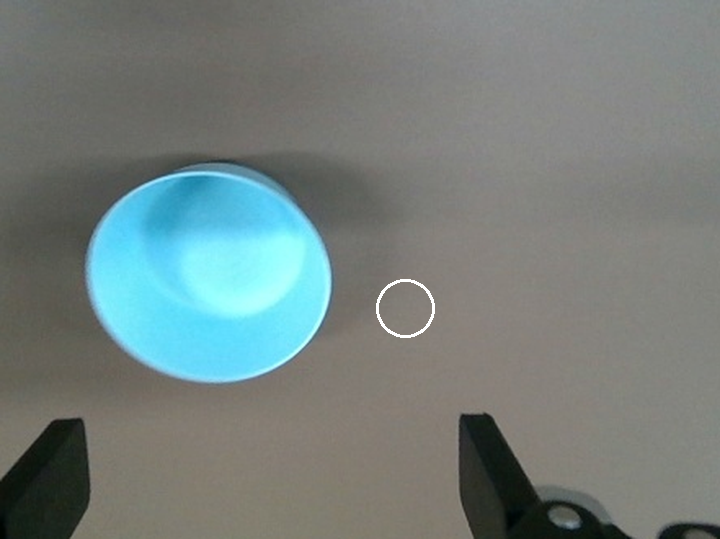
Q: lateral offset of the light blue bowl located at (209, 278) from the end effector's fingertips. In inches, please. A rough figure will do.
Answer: 2 in to the left.
